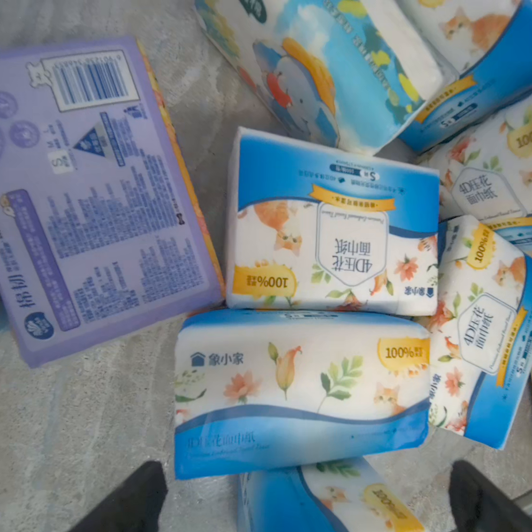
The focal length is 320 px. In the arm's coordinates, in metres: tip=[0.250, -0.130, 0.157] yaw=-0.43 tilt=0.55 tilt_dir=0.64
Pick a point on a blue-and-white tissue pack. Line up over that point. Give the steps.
Blue-and-white tissue pack: at (300, 387)
Spot straight below the gripper: (274, 409)
Gap right in the picture ~ 0.012 m
Gap up in the picture ~ 0.008 m
Picture right, in the arm's axes = (cos(yaw), sin(yaw)) = (cos(-0.43), sin(-0.43)) = (0.909, -0.417)
Picture up, in the arm's axes = (-sin(yaw), cos(yaw)) = (0.417, 0.909)
Move = gap right * picture right + gap up * picture up = 0.012 * (0.909, -0.417) + 0.008 * (0.417, 0.909) = (0.014, 0.002) m
Goal = tip + move = (0.250, -0.130) + (0.014, 0.002) = (0.264, -0.128) m
Distance to move = sqrt(0.014**2 + 0.002**2) = 0.014 m
Lined up before the move (within 0.02 m)? 0.014 < 0.02, so yes
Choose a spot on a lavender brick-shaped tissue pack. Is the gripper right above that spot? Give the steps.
Lavender brick-shaped tissue pack: at (48, 120)
Spot straight below the gripper: (274, 409)
Gap right in the picture ~ -0.102 m
Gap up in the picture ~ 0.126 m
Picture right, in the arm's axes = (cos(yaw), sin(yaw)) = (cos(-0.43), sin(-0.43)) = (0.909, -0.417)
Picture up, in the arm's axes = (-sin(yaw), cos(yaw)) = (0.417, 0.909)
Move = gap right * picture right + gap up * picture up = -0.102 * (0.909, -0.417) + 0.126 * (0.417, 0.909) = (-0.040, 0.157) m
Goal = tip + move = (0.250, -0.130) + (-0.040, 0.157) = (0.210, 0.027) m
Distance to move = sqrt((-0.040)**2 + 0.157**2) = 0.162 m
Lined up (within 0.02 m)? 0.162 >= 0.02, so no
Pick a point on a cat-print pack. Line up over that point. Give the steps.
Cat-print pack: at (332, 216)
Spot straight below the gripper: (274, 409)
Gap right in the picture ~ 0.036 m
Gap up in the picture ~ 0.090 m
Picture right, in the arm's axes = (cos(yaw), sin(yaw)) = (cos(-0.43), sin(-0.43)) = (0.909, -0.417)
Picture up, in the arm's axes = (-sin(yaw), cos(yaw)) = (0.417, 0.909)
Move = gap right * picture right + gap up * picture up = 0.036 * (0.909, -0.417) + 0.090 * (0.417, 0.909) = (0.070, 0.067) m
Goal = tip + move = (0.250, -0.130) + (0.070, 0.067) = (0.320, -0.063) m
Distance to move = sqrt(0.070**2 + 0.067**2) = 0.097 m
Lined up before the move (within 0.02 m)? 0.097 >= 0.02, so no
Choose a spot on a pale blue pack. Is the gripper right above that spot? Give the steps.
Pale blue pack: at (507, 42)
Spot straight below the gripper: (274, 409)
Gap right in the picture ~ 0.112 m
Gap up in the picture ~ 0.166 m
Picture right, in the arm's axes = (cos(yaw), sin(yaw)) = (cos(-0.43), sin(-0.43)) = (0.909, -0.417)
Picture up, in the arm's axes = (-sin(yaw), cos(yaw)) = (0.417, 0.909)
Move = gap right * picture right + gap up * picture up = 0.112 * (0.909, -0.417) + 0.166 * (0.417, 0.909) = (0.171, 0.104) m
Goal = tip + move = (0.250, -0.130) + (0.171, 0.104) = (0.421, -0.026) m
Distance to move = sqrt(0.171**2 + 0.104**2) = 0.200 m
Lined up (within 0.02 m)? 0.200 >= 0.02, so no
